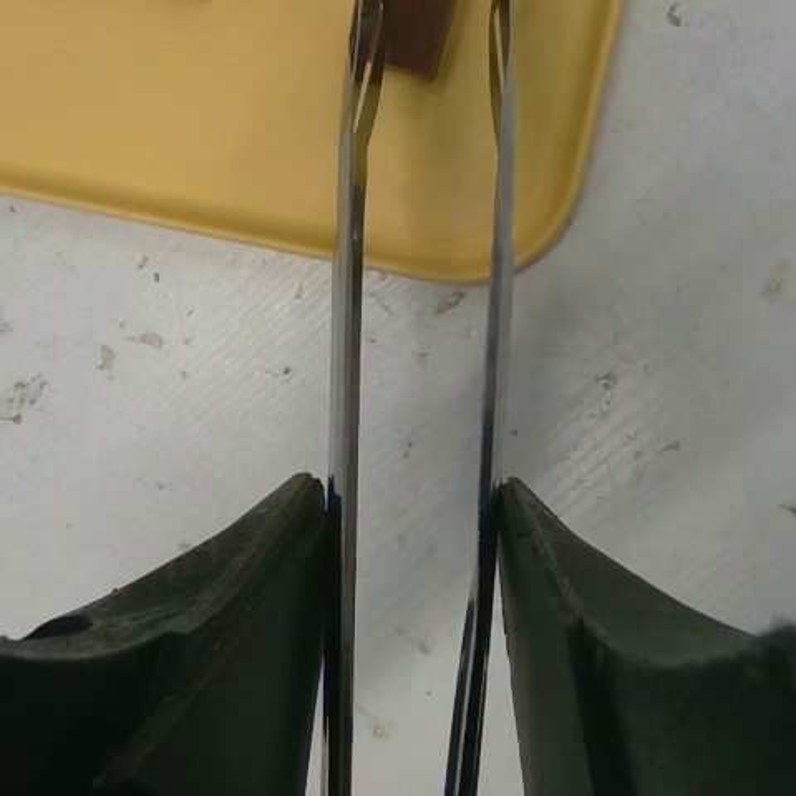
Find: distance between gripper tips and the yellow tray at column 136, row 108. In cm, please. 15.1 centimeters
